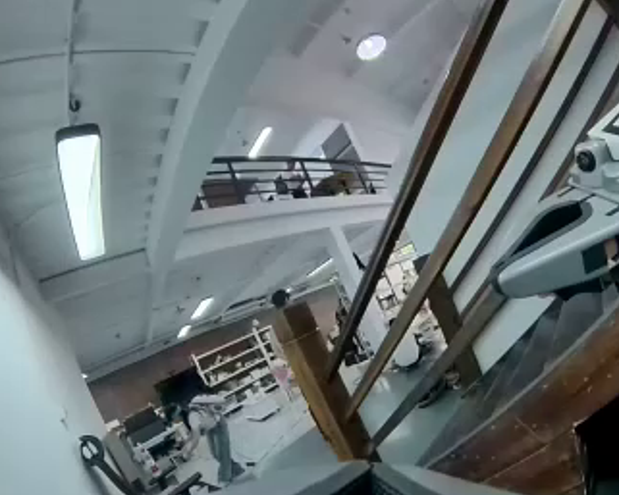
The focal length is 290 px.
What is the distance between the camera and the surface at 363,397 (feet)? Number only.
3.7
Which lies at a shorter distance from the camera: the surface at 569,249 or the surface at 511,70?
surface at 569,249
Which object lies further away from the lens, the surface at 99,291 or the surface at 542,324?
surface at 99,291
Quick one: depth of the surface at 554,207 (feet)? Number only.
0.6
